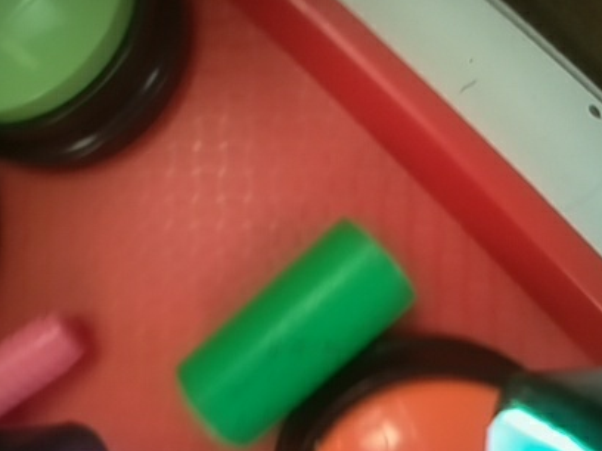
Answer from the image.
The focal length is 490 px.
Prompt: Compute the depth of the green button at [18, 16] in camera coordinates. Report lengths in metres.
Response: 0.129 metres

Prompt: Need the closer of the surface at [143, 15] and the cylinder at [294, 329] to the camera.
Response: the cylinder at [294, 329]

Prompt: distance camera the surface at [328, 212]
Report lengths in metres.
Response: 0.148 metres

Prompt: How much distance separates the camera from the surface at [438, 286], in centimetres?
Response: 14.2 centimetres

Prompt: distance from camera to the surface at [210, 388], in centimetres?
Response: 11.4 centimetres

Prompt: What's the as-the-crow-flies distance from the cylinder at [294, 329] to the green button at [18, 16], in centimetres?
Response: 11.0 centimetres

